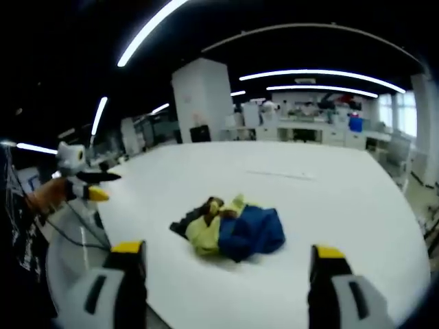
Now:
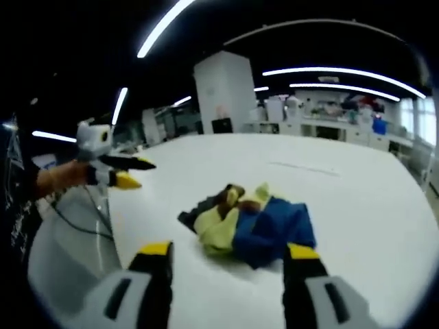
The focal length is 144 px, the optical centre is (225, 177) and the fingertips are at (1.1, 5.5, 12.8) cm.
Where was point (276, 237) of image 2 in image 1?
[252, 237]
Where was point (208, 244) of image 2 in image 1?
[199, 247]
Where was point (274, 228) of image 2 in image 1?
[249, 230]
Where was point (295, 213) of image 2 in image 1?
[265, 217]
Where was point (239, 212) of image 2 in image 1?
[220, 219]
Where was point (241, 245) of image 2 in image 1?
[224, 244]
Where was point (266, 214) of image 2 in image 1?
[242, 219]
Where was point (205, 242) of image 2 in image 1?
[196, 246]
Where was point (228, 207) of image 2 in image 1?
[212, 216]
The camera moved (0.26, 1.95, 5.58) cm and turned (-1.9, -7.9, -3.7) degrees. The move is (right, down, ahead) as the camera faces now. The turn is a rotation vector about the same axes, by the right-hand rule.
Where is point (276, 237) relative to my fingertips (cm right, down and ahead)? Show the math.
Match in image 1: (252, 237)
Lens distortion: too large to triangulate
Estimated depth ≈ 17.9 cm
Right of the camera ≈ 7.0 cm
Down from the camera ≈ 8.3 cm
Offset = (right, down, depth) - fingertips = (7.0, 8.3, 17.9) - (1.1, 5.5, 12.8) = (5.9, 2.8, 5.1) cm
Would the fingertips close on that exact spot? no
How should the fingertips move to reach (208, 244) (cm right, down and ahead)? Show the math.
Match in image 1: (199, 247)
Lens distortion: small
Corrected for the turn = (199, 247) rotated by (1.9, 7.9, 3.7) degrees = (215, 239)
Shift in x = 215 - 208 = 7 px, too small to triangulate
Estimated depth ≈ 20.3 cm
Right of the camera ≈ -2.6 cm
Down from the camera ≈ 10.2 cm
Offset = (right, down, depth) - fingertips = (-2.6, 10.2, 20.3) - (1.1, 5.5, 12.8) = (-3.7, 4.7, 7.5) cm
Would the fingertips close on that exact spot? no
